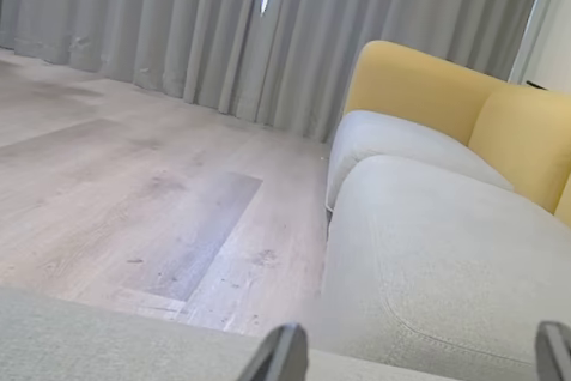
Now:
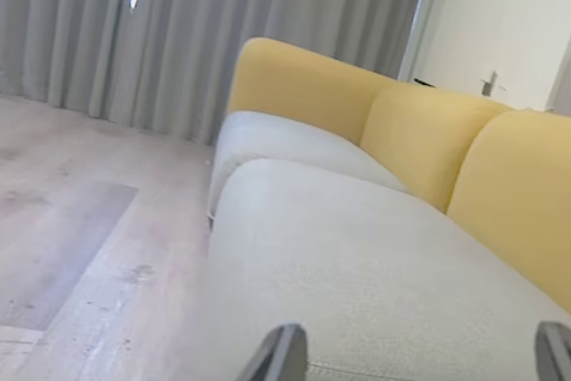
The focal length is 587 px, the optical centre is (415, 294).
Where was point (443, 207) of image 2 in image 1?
[551, 208]
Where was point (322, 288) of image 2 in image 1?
[445, 273]
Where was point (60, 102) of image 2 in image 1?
[193, 98]
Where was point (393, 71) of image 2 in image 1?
[504, 73]
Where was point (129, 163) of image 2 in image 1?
[254, 156]
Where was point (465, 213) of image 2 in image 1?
out of view
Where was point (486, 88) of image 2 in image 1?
out of view
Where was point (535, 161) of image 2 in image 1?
out of view
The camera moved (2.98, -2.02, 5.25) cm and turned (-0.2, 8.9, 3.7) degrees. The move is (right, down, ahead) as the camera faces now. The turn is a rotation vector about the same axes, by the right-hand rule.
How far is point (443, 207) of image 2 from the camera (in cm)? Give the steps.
In image 1: (551, 208)
Lens distortion: small
Corrected for the turn = (551, 208) rotated by (0.2, -8.9, -3.7) degrees = (452, 202)
Parallax in x = 452 - 443 = 9 px, too small to triangulate
Estimated depth ≈ 175.3 cm
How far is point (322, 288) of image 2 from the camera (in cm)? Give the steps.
In image 1: (445, 273)
Lens distortion: small
Corrected for the turn = (445, 273) rotated by (0.2, -8.9, -3.7) degrees = (352, 272)
Parallax in x = 352 - 322 = 30 px
Pixels from centre = 352 - 415 = -63 px
Depth = (focal length * move right - pixels from centre * move ahead) / parallax = (587 * 2.98 - (-63) * 5.25) / 30 = (1749.26 - (-330.75)) / 30 = 2080.01 / 30 = 69.3 cm
